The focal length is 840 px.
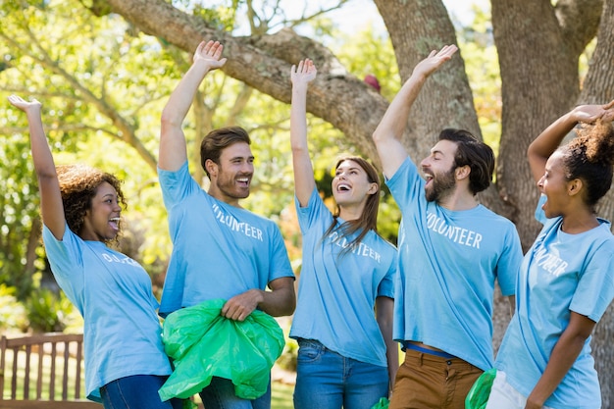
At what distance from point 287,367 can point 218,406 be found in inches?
354

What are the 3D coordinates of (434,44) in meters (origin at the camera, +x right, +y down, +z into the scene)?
(0.96, -1.21, 6.33)

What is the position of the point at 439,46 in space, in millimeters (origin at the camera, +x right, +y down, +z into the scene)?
(1004, -1192, 6324)

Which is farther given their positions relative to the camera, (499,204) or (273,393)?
(273,393)

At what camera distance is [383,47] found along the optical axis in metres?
13.8

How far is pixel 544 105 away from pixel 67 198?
13.8ft

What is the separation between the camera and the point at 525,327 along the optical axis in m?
3.08

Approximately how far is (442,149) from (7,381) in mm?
9155

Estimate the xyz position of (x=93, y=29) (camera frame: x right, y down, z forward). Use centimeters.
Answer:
(-308, -252, 1211)

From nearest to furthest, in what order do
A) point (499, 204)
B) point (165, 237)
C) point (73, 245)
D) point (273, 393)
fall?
point (73, 245), point (499, 204), point (273, 393), point (165, 237)

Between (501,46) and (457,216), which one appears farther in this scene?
(501,46)

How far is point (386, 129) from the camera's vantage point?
12.8 ft

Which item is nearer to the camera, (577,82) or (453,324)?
(453,324)

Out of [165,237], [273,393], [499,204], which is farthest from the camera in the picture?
[165,237]

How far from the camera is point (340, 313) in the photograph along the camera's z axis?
3918 millimetres

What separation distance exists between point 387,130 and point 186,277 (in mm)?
1152

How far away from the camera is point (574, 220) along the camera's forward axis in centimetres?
308

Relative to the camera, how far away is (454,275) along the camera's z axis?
11.9 feet

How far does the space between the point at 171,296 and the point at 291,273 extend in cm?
60

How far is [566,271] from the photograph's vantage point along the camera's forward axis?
297 centimetres

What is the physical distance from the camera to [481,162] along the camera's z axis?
3850 millimetres

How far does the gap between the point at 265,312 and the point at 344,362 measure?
433mm

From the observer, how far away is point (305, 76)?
439 cm
